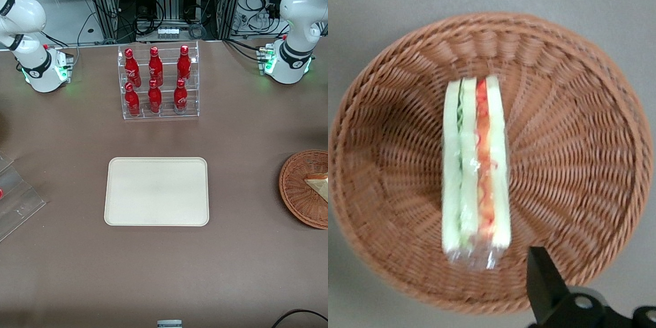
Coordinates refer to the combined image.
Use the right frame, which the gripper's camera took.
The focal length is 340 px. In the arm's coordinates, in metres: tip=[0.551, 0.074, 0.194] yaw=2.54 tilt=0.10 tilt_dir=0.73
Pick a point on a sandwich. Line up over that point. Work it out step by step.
Sandwich: pixel (475, 172)
Where the gripper would land: (441, 170)
Gap right in the image ≈ 0.026 m
Gap up in the image ≈ 0.001 m
Image right, in the arm's axes = (cos(yaw), sin(yaw)) = (cos(2.54), sin(2.54)) = (-0.824, 0.566)
Image up, in the arm's axes = (-sin(yaw), cos(yaw)) = (-0.566, -0.824)
Move = gap right * image right + gap up * image up = 0.026 * (-0.824, 0.566) + 0.001 * (-0.566, -0.824) = (-0.022, 0.014) m
New position = tip + move = (0.551, 0.074) + (-0.022, 0.014) = (0.529, 0.088) m
Length of the move = sqrt((-0.022)^2 + 0.014^2) = 0.026 m
Lined up before the move (within 0.02 m)? 0.026 >= 0.02, so no
